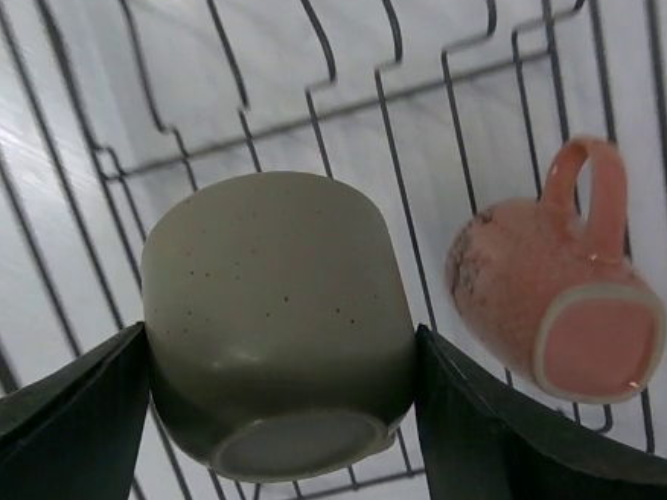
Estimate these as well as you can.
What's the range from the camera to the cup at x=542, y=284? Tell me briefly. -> Around 20.1 cm.
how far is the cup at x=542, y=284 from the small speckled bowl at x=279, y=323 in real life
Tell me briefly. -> Somewhere around 12.1 cm.
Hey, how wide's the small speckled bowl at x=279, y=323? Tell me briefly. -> Roughly 5.7 cm.
